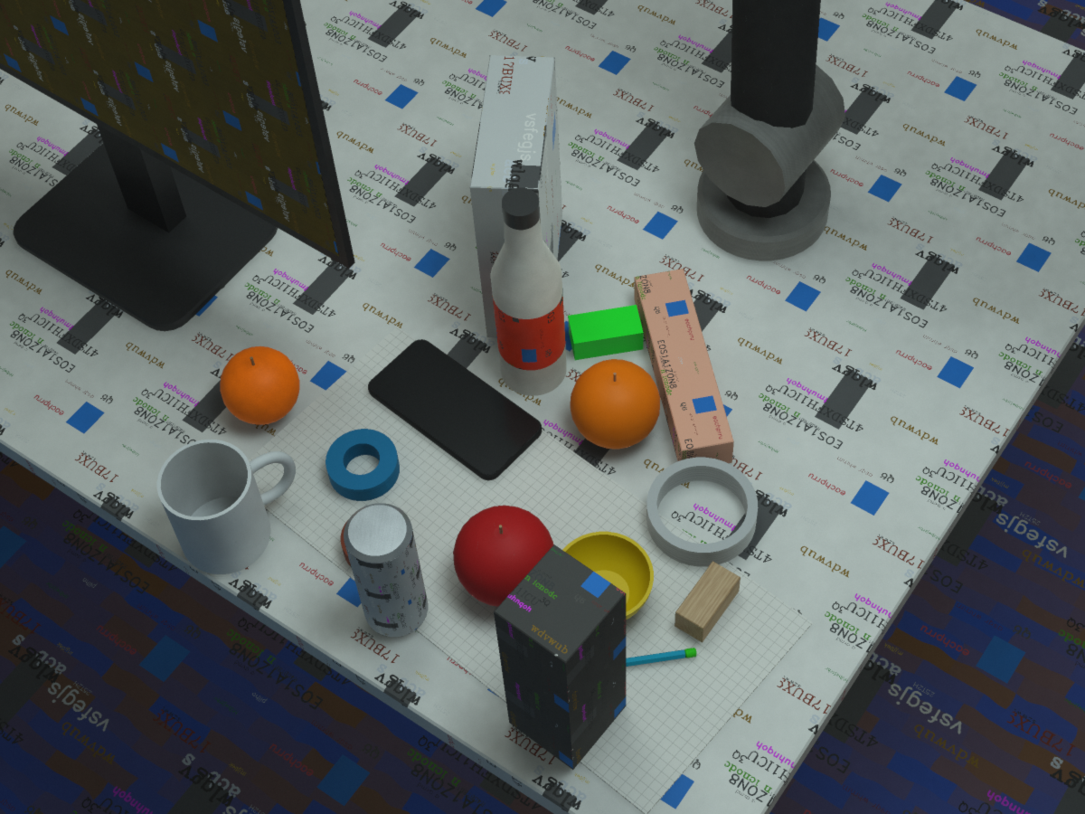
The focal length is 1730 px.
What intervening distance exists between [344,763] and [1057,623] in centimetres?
96.7

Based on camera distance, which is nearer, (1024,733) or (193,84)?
(193,84)

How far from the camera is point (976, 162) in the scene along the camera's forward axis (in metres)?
1.685

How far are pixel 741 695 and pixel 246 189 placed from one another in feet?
1.935

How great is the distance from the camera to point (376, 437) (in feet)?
4.956

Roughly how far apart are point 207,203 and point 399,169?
0.623ft

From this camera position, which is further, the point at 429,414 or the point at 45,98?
the point at 45,98

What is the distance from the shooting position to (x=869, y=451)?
150.6 centimetres

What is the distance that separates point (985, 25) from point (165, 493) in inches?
38.18

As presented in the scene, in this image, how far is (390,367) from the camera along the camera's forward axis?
5.134ft

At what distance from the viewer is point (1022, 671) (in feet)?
7.505

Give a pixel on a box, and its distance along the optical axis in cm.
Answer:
(515,157), 143.4 cm

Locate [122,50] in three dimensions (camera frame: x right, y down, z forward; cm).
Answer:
(-34.5, -29.3, 142.2)

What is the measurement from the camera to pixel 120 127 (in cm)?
153.3

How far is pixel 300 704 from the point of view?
7.562 feet

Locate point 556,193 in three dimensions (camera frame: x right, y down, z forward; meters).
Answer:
(0.013, -0.196, 1.589)

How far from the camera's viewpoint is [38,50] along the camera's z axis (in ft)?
4.997

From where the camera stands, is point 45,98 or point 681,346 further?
point 45,98
